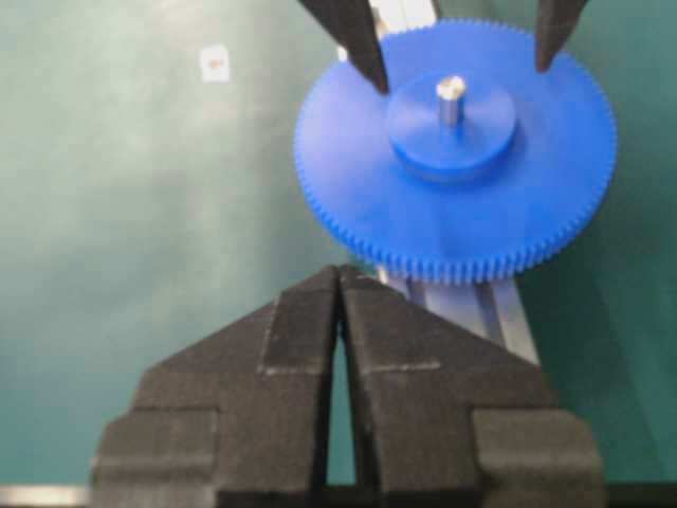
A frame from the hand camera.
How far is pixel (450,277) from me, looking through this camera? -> 29.4 cm
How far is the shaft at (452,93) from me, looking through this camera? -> 28.7 cm
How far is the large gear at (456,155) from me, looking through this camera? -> 29.9 cm
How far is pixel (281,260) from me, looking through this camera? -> 35.5 cm
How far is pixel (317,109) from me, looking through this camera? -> 34.3 cm
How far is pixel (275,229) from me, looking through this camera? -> 36.5 cm
